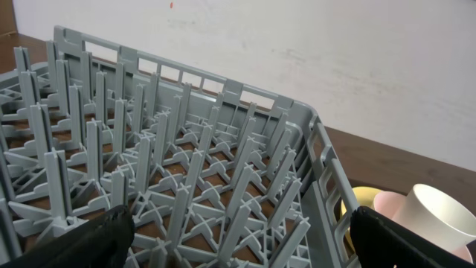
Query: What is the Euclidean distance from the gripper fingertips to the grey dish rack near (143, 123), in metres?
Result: 0.36 m
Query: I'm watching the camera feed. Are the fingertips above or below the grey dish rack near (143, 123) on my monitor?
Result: below
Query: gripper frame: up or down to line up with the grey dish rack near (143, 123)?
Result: down
